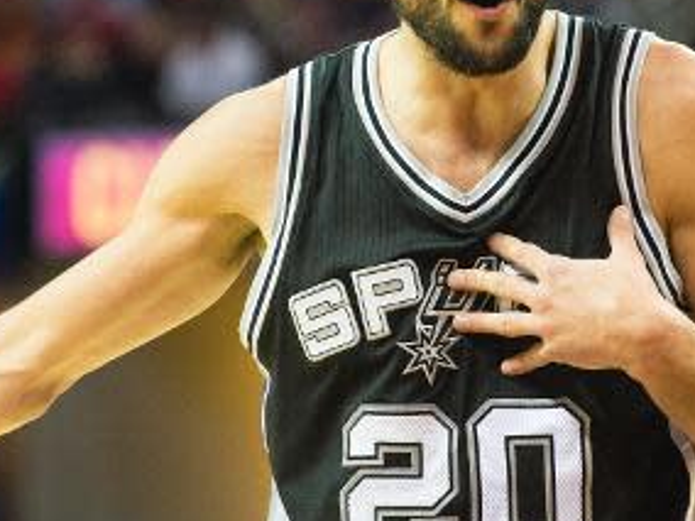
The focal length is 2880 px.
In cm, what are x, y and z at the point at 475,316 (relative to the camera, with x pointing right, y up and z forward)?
(21, -9, 461)

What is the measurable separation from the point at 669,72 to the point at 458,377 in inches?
26.2

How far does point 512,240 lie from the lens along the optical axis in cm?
463

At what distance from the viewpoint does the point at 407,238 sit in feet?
16.1

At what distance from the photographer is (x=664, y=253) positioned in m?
4.83

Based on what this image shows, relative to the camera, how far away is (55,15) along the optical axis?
61.6ft

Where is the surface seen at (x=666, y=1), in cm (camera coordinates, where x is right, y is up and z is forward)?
(178, 145, 1603)

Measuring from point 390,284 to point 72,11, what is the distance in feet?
45.9

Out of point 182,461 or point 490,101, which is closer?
point 490,101

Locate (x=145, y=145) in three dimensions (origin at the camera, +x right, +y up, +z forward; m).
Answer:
(-1.15, 0.65, 16.42)

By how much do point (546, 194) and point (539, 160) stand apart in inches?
2.4

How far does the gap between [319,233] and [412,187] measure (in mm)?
181

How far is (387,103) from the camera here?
511cm

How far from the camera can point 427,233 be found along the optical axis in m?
4.91

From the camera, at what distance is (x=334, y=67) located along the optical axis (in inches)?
205

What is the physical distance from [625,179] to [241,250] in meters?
0.78

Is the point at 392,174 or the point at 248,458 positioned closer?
the point at 392,174

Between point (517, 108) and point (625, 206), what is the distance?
1.05 ft

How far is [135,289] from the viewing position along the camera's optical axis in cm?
517

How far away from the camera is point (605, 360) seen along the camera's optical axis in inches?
172
